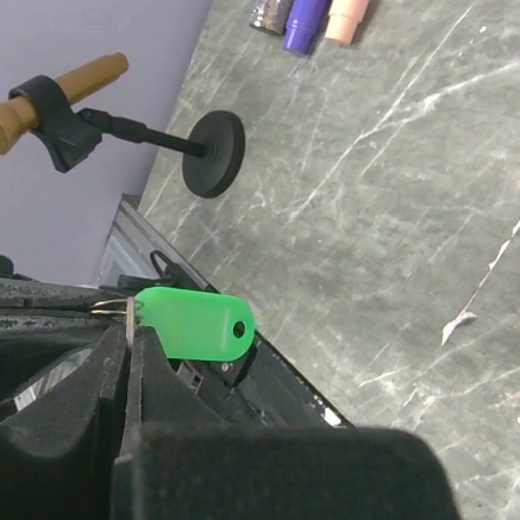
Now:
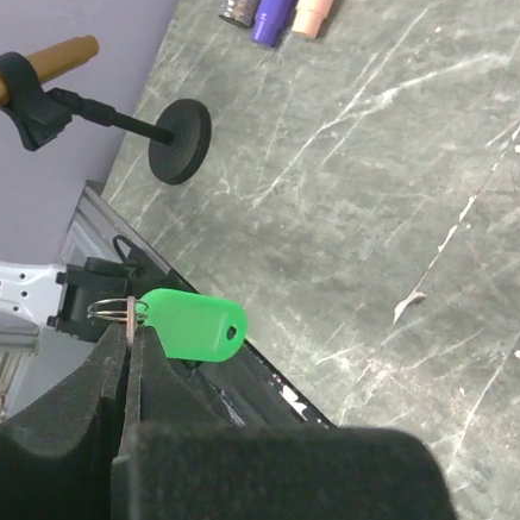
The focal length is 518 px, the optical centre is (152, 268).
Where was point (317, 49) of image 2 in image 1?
[352, 55]
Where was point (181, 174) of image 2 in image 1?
[215, 187]
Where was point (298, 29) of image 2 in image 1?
[331, 35]
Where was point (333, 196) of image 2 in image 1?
[373, 210]
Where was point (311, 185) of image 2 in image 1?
[349, 197]
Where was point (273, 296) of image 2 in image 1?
[312, 314]
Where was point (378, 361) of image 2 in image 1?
[426, 385]
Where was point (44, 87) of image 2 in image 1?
[74, 108]
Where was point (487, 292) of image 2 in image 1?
out of view
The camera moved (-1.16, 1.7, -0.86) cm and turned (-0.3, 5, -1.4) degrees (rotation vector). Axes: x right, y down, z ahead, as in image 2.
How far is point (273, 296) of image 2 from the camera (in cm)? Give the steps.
Same point in image 1: (312, 314)
Lens distortion: small
Without the rotation = (312, 314) rotated by (0.3, -5, 1.4) degrees = (263, 314)
Parallax in y = 314 − 296 = 18 px
Pixels from centre = 314 − 268 = 46 px
Depth = (focal length × move down − pixels from centre × move ahead) / parallax = (518 × 1.7 − 46 × (-0.86)) / 18 = (880.6 − (-39.56)) / 18 = 920.16 / 18 = 51.1 cm
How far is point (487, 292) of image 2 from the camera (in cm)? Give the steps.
Same point in image 1: out of view, so can't triangulate
Depth by eye ≈ 36.2 cm
